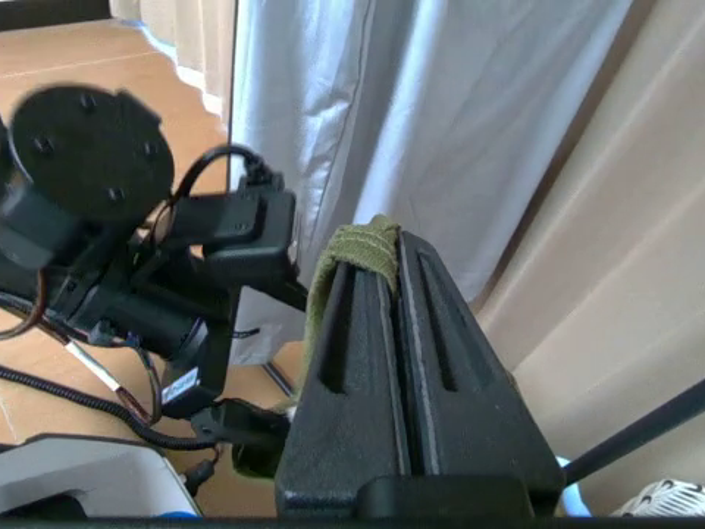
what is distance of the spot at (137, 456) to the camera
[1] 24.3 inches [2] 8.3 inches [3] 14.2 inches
[1] 24.3 inches
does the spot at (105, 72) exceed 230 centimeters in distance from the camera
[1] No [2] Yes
[1] No
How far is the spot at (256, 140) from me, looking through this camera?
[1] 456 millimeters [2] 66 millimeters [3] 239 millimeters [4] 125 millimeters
[1] 456 millimeters
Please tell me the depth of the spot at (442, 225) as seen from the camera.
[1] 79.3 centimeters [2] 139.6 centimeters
[1] 79.3 centimeters
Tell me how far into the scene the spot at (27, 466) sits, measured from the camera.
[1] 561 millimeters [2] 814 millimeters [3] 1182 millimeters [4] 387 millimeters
[1] 561 millimeters
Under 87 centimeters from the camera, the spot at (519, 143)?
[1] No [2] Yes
[2] Yes
